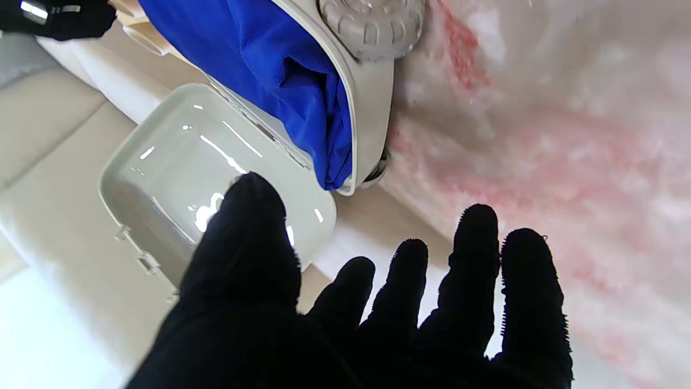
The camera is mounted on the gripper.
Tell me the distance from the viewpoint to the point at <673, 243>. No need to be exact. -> ~7 inches.
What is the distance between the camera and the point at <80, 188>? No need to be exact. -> ~15 inches.
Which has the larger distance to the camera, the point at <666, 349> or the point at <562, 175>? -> The point at <666, 349>.
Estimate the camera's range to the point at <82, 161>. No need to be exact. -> ~16 inches.
